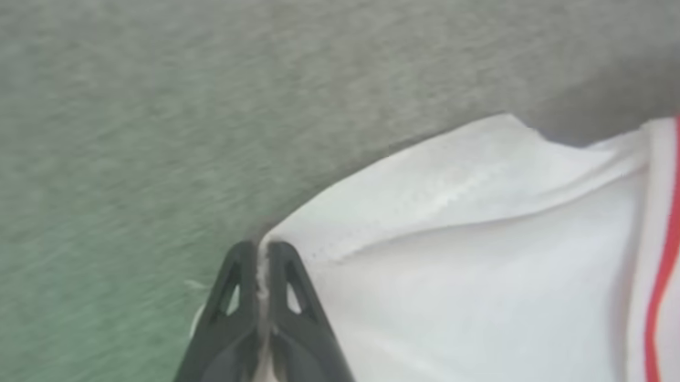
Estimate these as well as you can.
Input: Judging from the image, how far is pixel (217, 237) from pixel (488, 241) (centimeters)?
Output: roughly 6.3 centimeters
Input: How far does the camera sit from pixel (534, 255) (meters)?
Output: roughly 0.111 meters
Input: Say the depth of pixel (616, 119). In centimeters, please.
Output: roughly 12.1 centimeters
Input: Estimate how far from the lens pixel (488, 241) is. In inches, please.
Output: roughly 4.4 inches
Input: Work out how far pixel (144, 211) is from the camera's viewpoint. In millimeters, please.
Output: roughly 97 millimeters
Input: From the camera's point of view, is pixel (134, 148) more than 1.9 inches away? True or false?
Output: true
